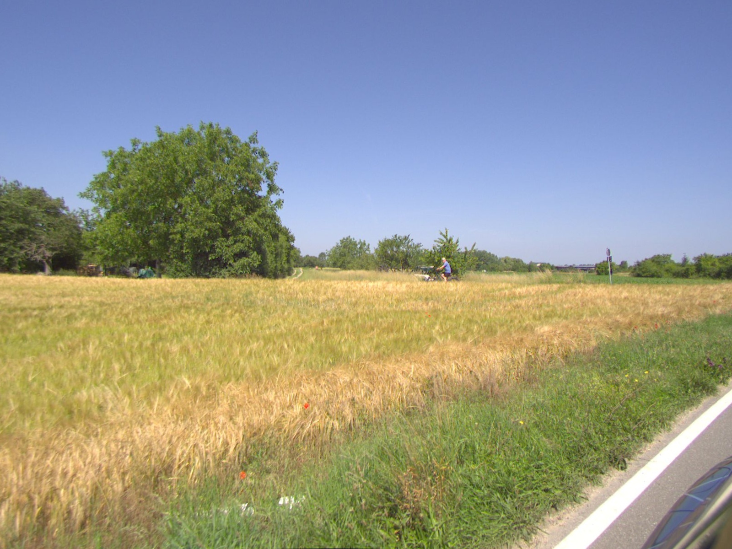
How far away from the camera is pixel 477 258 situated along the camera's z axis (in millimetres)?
39957

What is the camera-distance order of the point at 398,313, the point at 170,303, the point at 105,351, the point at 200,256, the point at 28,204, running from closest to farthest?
the point at 105,351 → the point at 398,313 → the point at 170,303 → the point at 200,256 → the point at 28,204

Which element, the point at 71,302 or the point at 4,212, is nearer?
the point at 71,302

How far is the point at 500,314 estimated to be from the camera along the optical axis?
513 inches

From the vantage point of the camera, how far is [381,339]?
914cm

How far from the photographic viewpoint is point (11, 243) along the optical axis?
3636 centimetres

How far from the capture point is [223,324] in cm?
1158

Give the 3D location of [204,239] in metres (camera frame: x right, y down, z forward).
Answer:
(-9.81, -2.00, 26.88)

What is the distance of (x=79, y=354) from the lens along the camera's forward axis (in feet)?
24.8

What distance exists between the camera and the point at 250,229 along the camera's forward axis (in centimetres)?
2838

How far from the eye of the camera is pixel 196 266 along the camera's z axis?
28.0 metres

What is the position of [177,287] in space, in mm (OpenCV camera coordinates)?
(-8333, 550, 19507)

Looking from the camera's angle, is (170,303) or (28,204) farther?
(28,204)

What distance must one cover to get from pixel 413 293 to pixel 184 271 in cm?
1682

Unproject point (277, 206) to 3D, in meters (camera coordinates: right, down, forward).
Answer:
(-5.79, -4.29, 29.41)

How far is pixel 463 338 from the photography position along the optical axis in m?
8.14

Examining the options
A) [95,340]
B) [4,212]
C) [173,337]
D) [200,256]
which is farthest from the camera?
[4,212]

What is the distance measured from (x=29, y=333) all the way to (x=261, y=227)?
2052 centimetres

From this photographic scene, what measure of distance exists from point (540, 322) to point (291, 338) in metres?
5.24

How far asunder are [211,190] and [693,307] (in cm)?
2747

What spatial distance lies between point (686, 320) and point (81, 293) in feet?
67.3

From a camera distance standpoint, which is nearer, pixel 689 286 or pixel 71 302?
pixel 71 302

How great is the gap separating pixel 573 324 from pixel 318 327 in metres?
5.57
